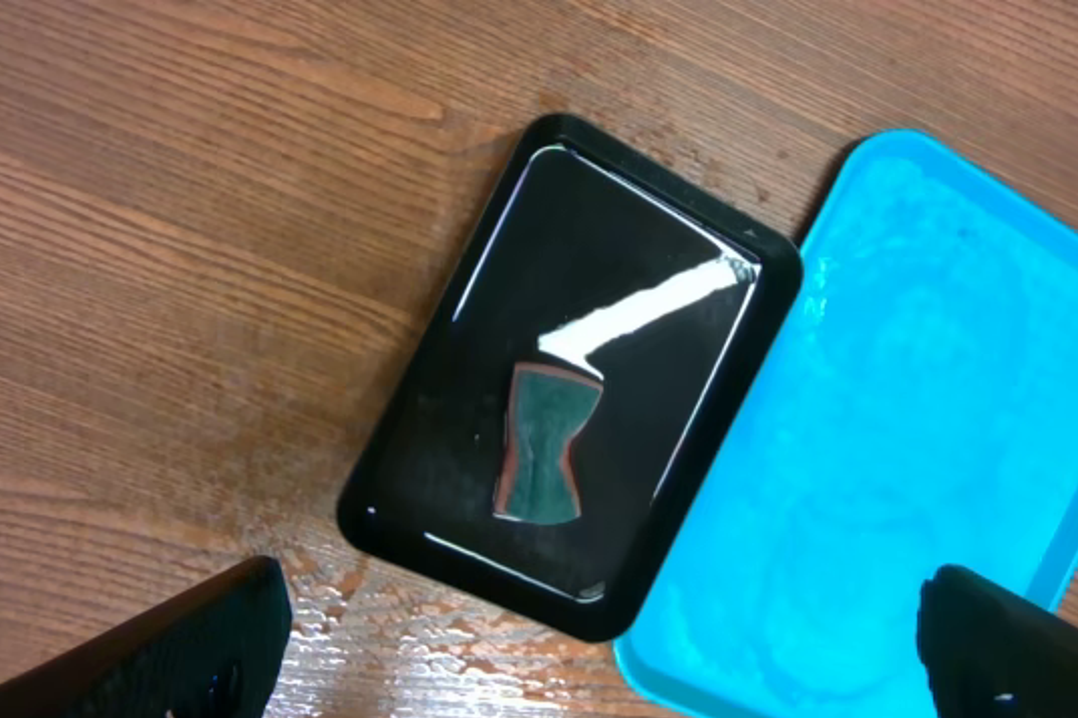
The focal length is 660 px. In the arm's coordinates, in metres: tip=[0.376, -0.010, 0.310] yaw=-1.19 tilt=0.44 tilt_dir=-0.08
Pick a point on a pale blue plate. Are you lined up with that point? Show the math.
Pale blue plate: pixel (968, 371)
Where the gripper would land: (500, 386)
Offset right in the image ~ 0.327 m
Offset up in the image ~ 0.008 m
Image right, in the arm's axes = (cos(yaw), sin(yaw)) = (cos(-1.19), sin(-1.19)) = (0.372, -0.928)
Image up, in the arm's axes = (-sin(yaw), cos(yaw)) = (0.928, 0.372)
Move = offset right * image right + offset up * image up = 0.327 * (0.372, -0.928) + 0.008 * (0.928, 0.372) = (0.129, -0.300) m
New position = tip + move = (0.376, -0.010) + (0.129, -0.300) = (0.505, -0.310) m
Distance to move = sqrt(0.129**2 + (-0.300)**2) = 0.327 m
Lined up (within 0.02 m)? 0.327 >= 0.02, so no
